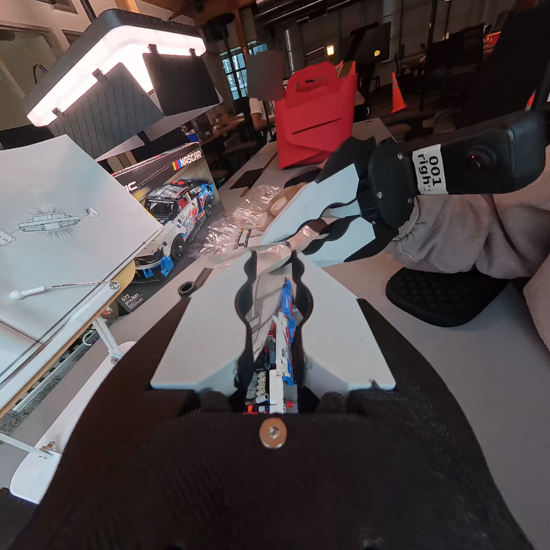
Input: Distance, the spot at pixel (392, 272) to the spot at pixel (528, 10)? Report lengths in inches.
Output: 48.8 inches
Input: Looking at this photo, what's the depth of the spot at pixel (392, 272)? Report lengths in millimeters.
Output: 441 millimeters
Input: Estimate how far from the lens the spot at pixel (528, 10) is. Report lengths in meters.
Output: 0.834 meters
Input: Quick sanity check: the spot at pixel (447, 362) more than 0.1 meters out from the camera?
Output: yes
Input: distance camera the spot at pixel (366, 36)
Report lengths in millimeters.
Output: 4505 millimeters
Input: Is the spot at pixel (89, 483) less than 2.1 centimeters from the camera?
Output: no
